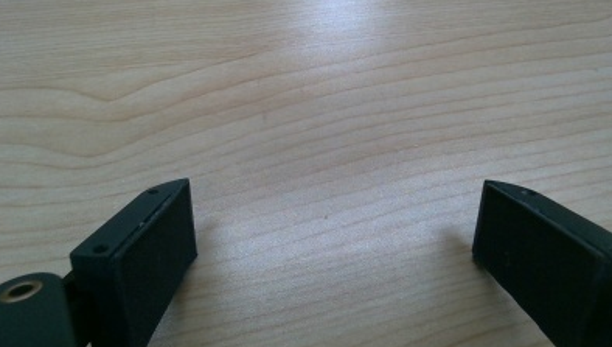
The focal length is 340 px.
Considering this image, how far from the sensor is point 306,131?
12.4 cm

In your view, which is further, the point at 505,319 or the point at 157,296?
the point at 505,319

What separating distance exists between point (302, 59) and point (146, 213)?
95 millimetres

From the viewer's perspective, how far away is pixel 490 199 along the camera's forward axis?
0.084 meters

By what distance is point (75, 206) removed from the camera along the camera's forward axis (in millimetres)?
110

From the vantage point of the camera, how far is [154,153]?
4.70 inches

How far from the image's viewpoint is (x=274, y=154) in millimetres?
120

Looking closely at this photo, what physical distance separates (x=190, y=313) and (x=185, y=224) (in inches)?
1.13

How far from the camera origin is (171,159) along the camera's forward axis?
0.118m

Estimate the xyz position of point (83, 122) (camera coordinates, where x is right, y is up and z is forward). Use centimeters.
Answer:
(-8.4, 1.9, 12.5)

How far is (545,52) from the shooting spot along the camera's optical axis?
0.144 m

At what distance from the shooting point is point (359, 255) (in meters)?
0.103

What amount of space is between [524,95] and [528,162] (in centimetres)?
3.1

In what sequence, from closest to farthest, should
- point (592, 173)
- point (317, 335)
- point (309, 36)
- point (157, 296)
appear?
point (157, 296) → point (317, 335) → point (592, 173) → point (309, 36)

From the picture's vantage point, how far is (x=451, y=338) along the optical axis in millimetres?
92

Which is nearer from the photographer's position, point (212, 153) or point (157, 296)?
point (157, 296)

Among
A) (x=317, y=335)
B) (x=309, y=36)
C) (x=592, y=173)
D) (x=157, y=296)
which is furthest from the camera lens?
(x=309, y=36)

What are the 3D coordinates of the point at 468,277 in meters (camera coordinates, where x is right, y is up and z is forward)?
(0.049, -0.031, 0.100)

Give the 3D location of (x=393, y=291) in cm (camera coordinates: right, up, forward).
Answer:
(2.6, -3.5, 9.8)

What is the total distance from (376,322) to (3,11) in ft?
0.667

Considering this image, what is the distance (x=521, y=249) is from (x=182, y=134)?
0.360 feet

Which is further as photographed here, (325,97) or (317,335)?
(325,97)

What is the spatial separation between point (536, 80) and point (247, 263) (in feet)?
0.439
